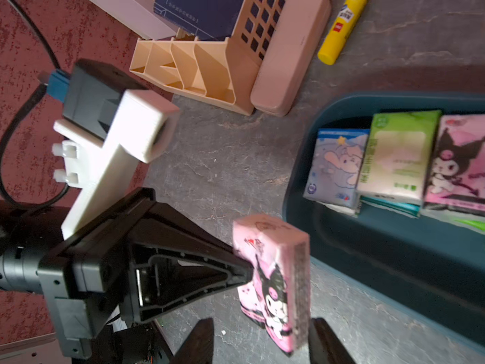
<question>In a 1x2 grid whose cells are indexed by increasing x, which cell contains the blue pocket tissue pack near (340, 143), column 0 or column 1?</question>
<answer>Column 1</answer>
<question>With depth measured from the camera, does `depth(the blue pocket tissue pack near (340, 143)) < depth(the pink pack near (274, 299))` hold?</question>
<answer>No</answer>
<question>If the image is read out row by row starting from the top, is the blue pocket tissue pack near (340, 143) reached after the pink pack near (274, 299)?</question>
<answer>No</answer>
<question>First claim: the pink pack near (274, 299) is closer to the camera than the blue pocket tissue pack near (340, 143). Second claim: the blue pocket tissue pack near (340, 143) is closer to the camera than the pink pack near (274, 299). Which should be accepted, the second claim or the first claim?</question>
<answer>The first claim</answer>
